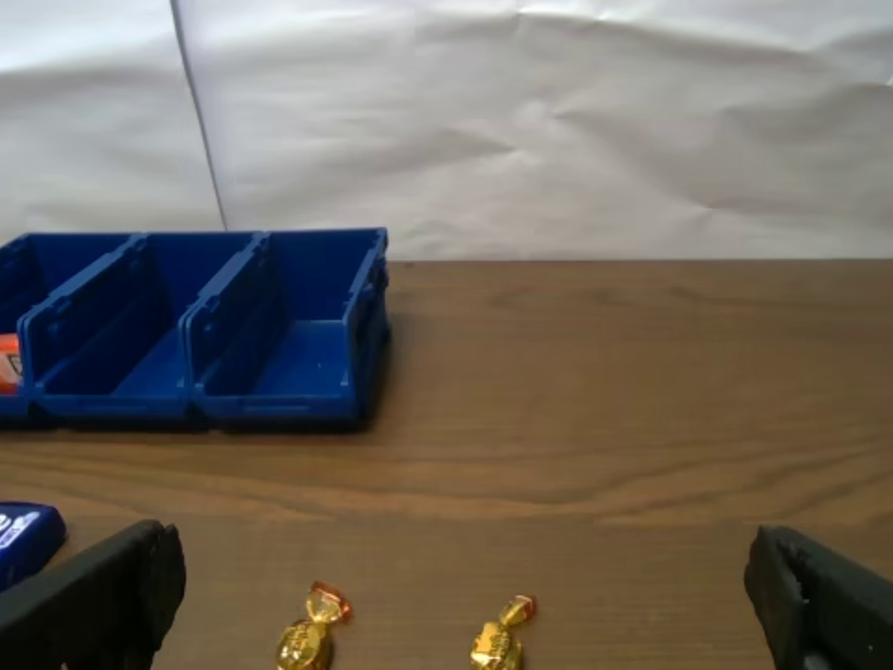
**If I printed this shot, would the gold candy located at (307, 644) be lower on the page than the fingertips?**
Yes.

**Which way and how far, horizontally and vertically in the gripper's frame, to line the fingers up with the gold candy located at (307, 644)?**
7 cm to the left / 16 cm down.

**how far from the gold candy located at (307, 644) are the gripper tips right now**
19 cm.

